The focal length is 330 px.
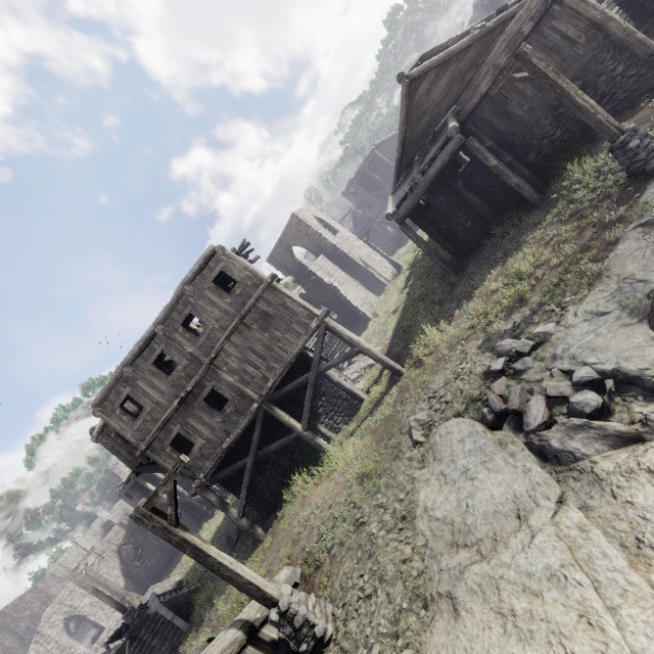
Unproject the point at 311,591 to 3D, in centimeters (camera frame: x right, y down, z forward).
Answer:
(-41, 689, 852)

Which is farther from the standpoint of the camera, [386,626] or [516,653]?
[386,626]

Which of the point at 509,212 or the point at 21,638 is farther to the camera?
the point at 21,638

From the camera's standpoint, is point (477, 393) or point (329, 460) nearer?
point (477, 393)

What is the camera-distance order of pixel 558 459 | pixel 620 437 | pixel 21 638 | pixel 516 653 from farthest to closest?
pixel 21 638, pixel 558 459, pixel 620 437, pixel 516 653

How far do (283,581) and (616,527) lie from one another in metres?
7.72

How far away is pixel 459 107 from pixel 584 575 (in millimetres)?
16970

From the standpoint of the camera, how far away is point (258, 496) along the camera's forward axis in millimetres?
16531

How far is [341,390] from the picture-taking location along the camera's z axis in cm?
1691

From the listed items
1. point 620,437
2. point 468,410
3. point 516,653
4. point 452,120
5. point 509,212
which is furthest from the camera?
point 509,212

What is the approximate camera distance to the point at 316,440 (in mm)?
14508

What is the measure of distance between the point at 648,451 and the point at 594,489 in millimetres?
1028

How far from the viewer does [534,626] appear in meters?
4.09

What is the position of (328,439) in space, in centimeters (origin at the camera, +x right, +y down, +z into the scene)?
(8, 579, 1677)

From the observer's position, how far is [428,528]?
23.4ft

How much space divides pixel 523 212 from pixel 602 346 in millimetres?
10239

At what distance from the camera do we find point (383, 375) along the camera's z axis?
1664 centimetres

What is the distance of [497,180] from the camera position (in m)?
15.6

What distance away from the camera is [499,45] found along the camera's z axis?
42.7ft

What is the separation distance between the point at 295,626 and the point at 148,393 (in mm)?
10991

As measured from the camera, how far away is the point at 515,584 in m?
4.66

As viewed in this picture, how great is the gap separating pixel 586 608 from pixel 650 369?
445cm

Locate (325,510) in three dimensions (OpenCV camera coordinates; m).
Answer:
(-0.05, 6.28, 11.20)
